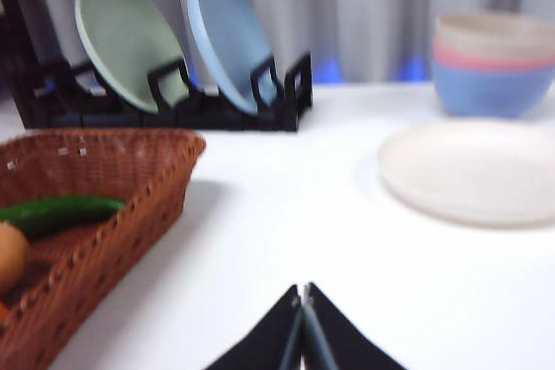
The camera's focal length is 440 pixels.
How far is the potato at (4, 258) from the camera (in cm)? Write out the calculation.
Actual size ≈ 4.5 cm
Opposite edges: (4, 223), (4, 293)
Size in the image = 293 - 223 = 70 px
Distance from the camera = focal length × actual size / size in the image = 440 × 4.5 / 70 = 28.3 cm
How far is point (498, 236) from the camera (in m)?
0.35
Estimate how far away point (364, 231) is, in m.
0.37
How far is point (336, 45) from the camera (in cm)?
77.0
